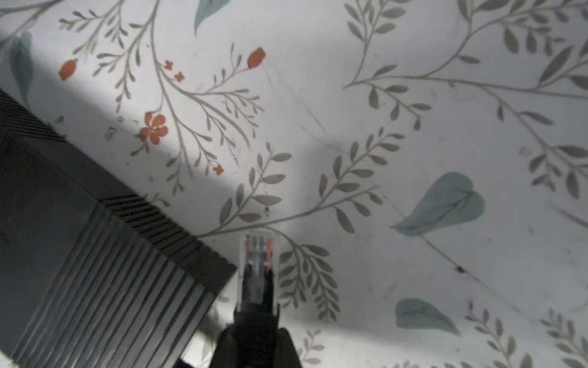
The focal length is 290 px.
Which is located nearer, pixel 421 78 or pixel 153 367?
pixel 153 367

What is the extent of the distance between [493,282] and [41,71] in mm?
201

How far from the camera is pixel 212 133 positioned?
0.377 ft

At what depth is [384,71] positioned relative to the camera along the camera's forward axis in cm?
11.4

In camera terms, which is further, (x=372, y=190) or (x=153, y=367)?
(x=372, y=190)

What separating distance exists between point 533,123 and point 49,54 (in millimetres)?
196

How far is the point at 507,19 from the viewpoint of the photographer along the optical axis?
114mm

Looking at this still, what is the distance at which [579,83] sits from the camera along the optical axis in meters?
0.11

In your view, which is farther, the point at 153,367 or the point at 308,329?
the point at 308,329

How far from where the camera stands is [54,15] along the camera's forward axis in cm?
11.4

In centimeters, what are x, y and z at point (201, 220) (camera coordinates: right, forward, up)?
(-3.9, 11.6, -1.4)

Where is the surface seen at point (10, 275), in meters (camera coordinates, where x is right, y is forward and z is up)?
(-0.100, 0.090, -0.030)

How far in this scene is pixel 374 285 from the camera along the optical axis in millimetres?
116

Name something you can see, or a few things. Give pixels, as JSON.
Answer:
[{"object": "clear plug", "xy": [257, 260]}]

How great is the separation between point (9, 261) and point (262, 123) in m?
0.10

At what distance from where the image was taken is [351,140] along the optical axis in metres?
0.12

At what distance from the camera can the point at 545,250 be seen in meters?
0.12

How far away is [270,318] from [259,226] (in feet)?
0.13
